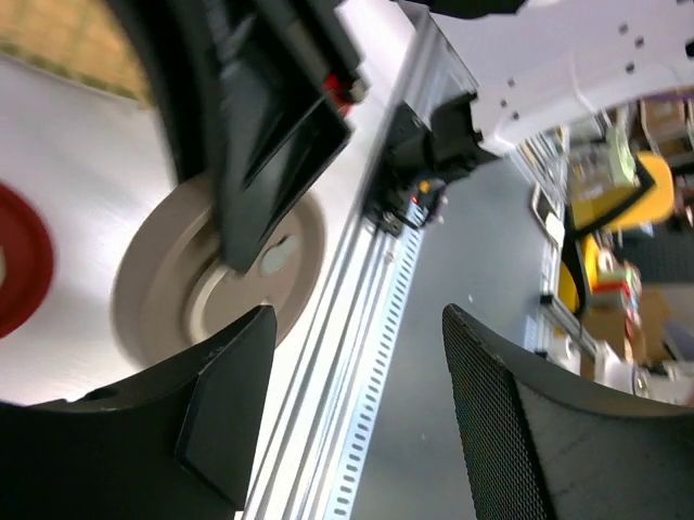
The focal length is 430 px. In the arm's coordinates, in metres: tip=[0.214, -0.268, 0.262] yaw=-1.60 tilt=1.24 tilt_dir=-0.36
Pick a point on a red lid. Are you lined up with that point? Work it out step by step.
Red lid: at (25, 241)
Going straight down, the gripper lands at: (139, 340)
Error right in the picture: about -0.083 m
Error up in the picture: about 0.062 m
Picture right, in the arm's axes = (cos(yaw), sin(yaw)) = (cos(-1.60), sin(-1.60)) = (-0.029, -1.000)
Picture up, in the arm's axes = (-sin(yaw), cos(yaw)) = (1.000, -0.029)
Move = error right * picture right + error up * picture up = -0.083 * (-0.029, -1.000) + 0.062 * (1.000, -0.029) = (0.064, 0.081) m
Goal = tip + move = (0.214, -0.268) + (0.064, 0.081) = (0.278, -0.187) m
Distance to move = sqrt(0.064^2 + 0.081^2) = 0.103 m
Lined up (within 0.02 m)? 0.103 >= 0.02, so no
